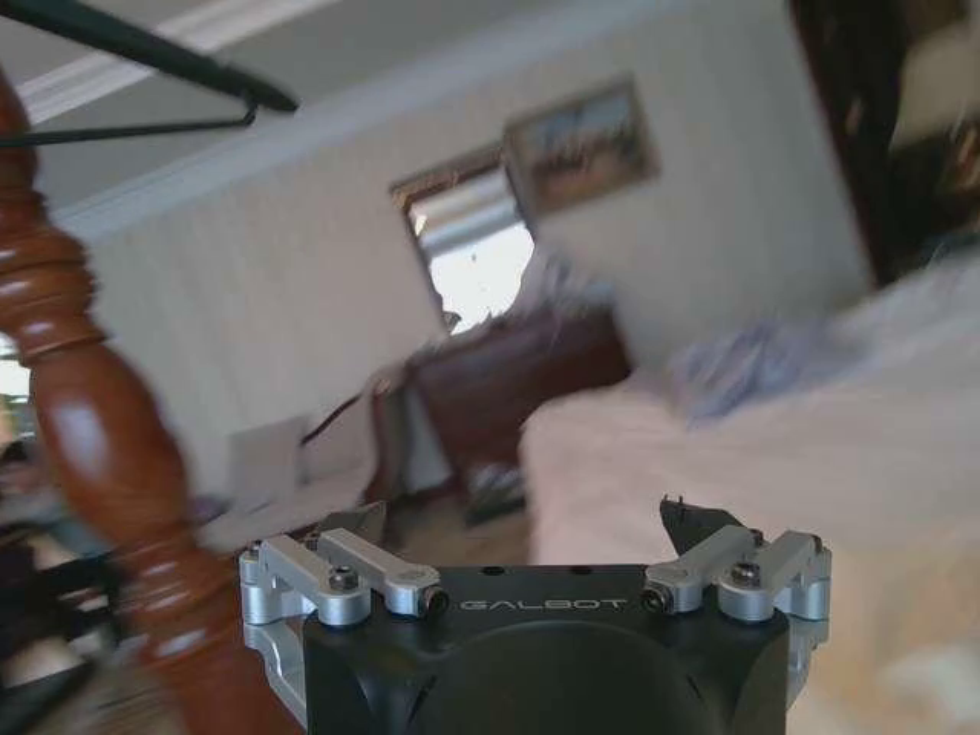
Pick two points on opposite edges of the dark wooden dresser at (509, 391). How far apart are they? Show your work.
Real size ≈ 108.8 cm
Edges: (433, 422), (622, 347)
Size in pixels = √((622 − 433)² + (422 − 347)²) = 203 px
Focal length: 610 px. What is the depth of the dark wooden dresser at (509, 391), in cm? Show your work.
Distance = focal length × real size / size in pixels = 610 × 108.8 / 203 = 326.9 cm
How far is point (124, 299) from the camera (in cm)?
373.5
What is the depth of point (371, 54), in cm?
319.8
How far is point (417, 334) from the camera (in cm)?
370.5
